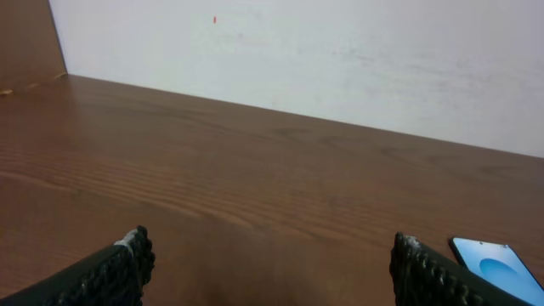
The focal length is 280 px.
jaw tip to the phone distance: 34.5 cm
